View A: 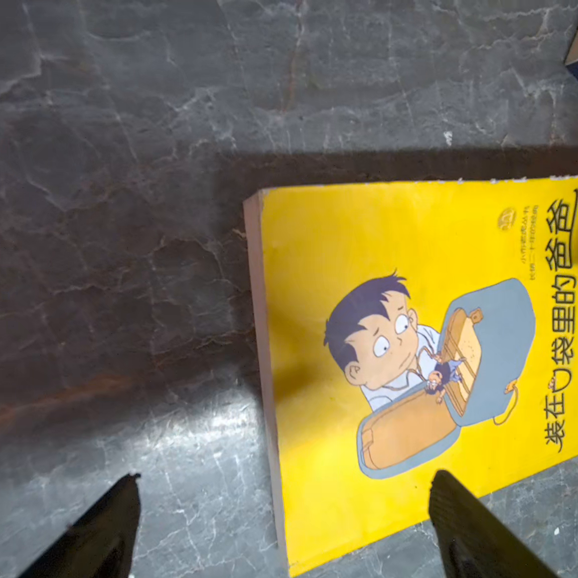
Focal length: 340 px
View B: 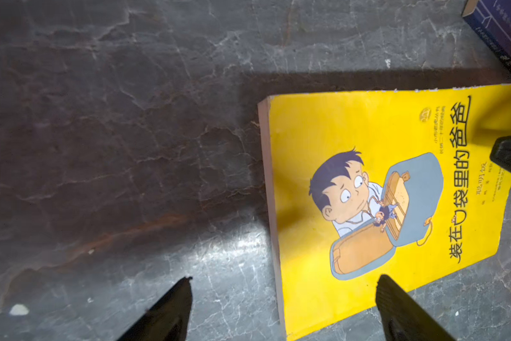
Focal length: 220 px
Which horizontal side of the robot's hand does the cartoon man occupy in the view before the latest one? right
